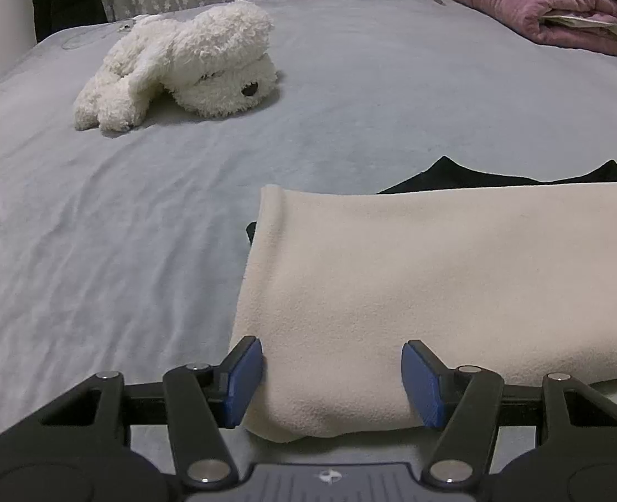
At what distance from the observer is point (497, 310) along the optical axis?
0.17 metres

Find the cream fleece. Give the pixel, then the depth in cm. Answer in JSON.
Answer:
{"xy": [492, 266], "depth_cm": 18.9}

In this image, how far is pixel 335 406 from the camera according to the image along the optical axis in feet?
0.49

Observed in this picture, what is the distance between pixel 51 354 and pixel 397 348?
190mm

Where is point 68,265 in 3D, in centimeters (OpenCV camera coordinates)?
(-17.1, 1.0, 25.6)

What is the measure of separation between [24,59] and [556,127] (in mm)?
1546

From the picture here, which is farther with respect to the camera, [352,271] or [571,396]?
[352,271]

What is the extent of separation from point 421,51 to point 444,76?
127mm

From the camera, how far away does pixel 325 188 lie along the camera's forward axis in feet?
0.98

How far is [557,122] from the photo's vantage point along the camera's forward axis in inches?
14.57

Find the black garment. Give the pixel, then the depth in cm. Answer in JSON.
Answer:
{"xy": [452, 178], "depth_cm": 27.0}

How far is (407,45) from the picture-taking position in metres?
0.60

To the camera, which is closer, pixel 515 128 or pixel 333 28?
pixel 515 128

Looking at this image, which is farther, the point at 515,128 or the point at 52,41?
the point at 52,41

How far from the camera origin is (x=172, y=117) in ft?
1.40

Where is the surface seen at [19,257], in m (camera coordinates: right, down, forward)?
(-0.231, 0.005, 0.268)

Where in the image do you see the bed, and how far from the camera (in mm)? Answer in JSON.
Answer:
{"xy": [104, 255], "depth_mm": 261}

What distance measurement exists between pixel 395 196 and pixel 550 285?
0.334 feet

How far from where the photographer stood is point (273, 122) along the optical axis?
0.40m

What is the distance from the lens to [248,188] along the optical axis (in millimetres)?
307
